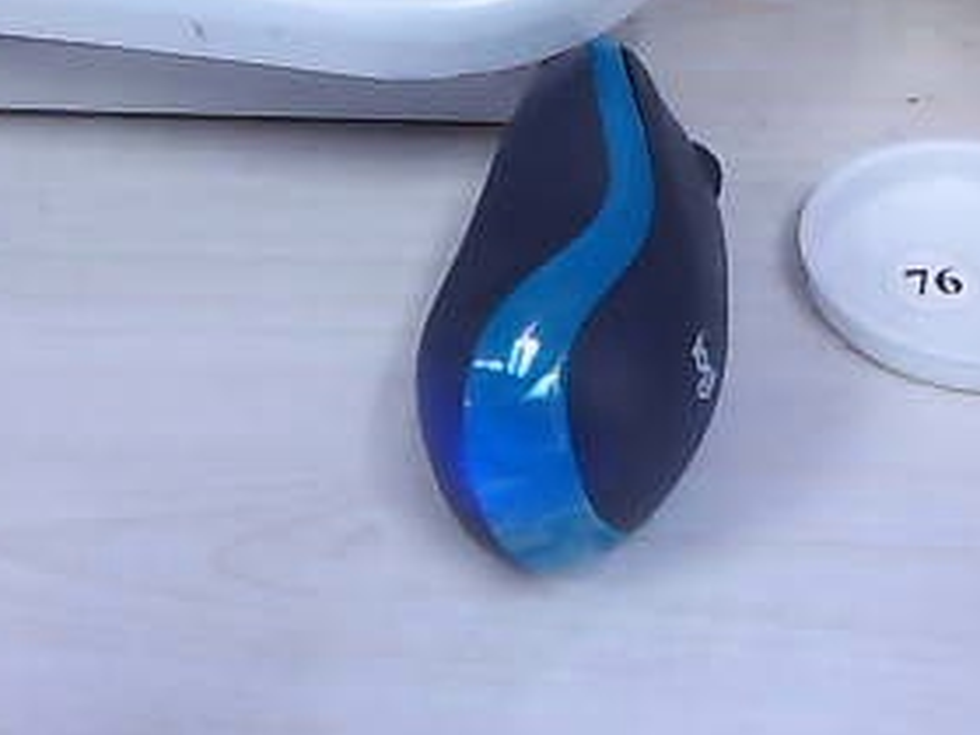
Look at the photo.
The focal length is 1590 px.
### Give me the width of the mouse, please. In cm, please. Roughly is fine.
5 cm

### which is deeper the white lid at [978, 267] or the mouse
the white lid

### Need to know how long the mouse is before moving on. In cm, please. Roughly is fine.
8 cm

